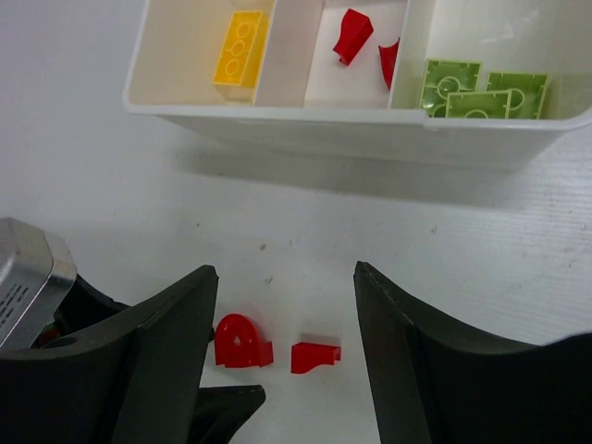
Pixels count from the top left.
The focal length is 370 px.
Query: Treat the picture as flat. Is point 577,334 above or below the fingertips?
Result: Below.
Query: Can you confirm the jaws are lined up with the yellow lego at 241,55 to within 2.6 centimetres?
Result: Nope.
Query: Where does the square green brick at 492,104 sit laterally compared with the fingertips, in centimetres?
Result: Right: 11.1 centimetres.
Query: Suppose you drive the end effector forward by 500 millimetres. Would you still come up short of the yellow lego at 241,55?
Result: Nope.
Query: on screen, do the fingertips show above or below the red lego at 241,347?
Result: Above.
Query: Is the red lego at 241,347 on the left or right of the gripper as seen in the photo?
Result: Left.
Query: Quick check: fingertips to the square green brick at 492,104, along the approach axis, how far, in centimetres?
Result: 9.4 centimetres.
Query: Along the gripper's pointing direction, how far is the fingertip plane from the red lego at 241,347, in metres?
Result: 0.024 metres.
